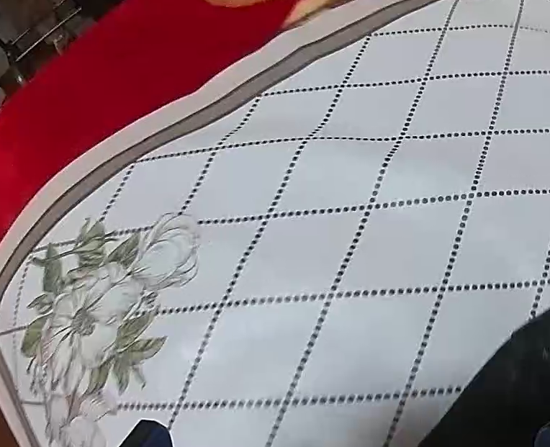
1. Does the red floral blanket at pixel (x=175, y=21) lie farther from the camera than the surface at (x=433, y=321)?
yes
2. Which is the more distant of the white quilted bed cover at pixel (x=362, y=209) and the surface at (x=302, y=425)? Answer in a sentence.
Of the white quilted bed cover at pixel (x=362, y=209) and the surface at (x=302, y=425), the more distant from the viewpoint is the white quilted bed cover at pixel (x=362, y=209).
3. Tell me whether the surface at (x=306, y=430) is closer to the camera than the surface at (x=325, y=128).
yes
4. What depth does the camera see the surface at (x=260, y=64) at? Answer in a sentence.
The distance from the camera to the surface at (x=260, y=64) is 13.8 in.
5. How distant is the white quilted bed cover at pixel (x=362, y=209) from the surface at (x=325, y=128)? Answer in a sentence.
The real-world distance between the surface at (x=325, y=128) and the white quilted bed cover at pixel (x=362, y=209) is approximately 2.9 in.
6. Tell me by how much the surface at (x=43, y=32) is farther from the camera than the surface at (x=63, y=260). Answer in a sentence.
Along the depth axis, the surface at (x=43, y=32) lies beyond the surface at (x=63, y=260) by 36.2 in.
